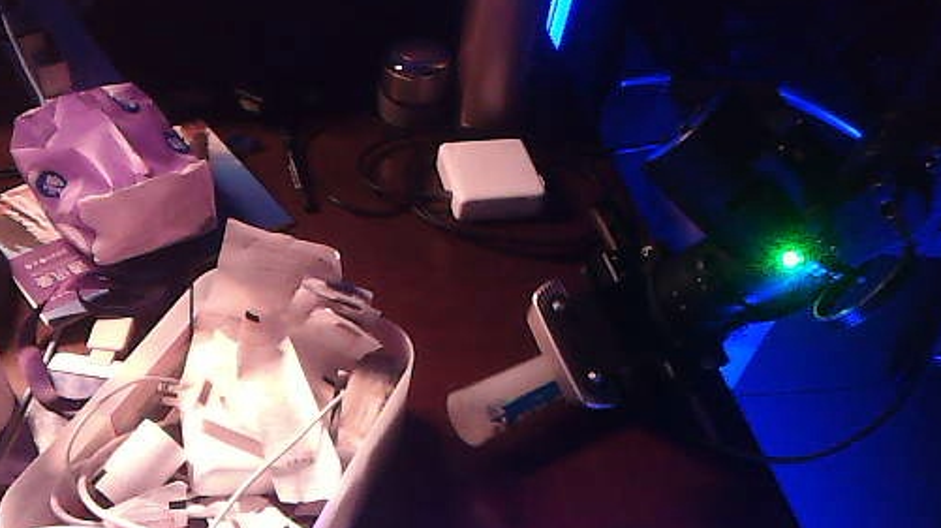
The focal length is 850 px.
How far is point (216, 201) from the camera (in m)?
0.69
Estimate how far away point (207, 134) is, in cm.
74.9
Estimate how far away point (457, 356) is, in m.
0.63
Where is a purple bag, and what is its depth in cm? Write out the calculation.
Position in the image: (115, 177)
Endpoints: (38, 197), (189, 144)
Span in the image = √((189 − 38)² + (197 − 144)²) = 160 px
True span ≈ 12.1 cm
Distance = focal length × true span ÷ span in the image = 850 × 12.1 ÷ 160 = 64.3 cm
